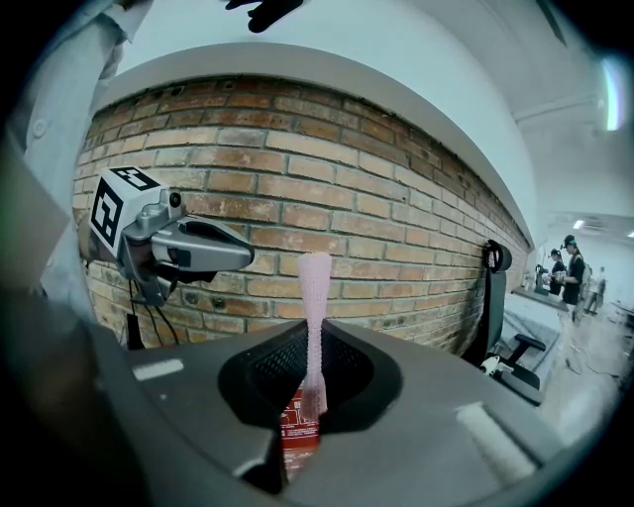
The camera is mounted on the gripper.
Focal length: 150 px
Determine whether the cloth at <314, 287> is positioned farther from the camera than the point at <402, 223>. No.
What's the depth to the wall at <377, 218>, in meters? I'd say 0.401 meters.
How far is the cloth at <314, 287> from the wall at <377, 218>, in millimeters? Approximately 365 millimeters.
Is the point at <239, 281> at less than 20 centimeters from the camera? No.
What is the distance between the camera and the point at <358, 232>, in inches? About 15.3 inches.
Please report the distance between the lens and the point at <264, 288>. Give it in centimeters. 35.0 centimeters, roughly.
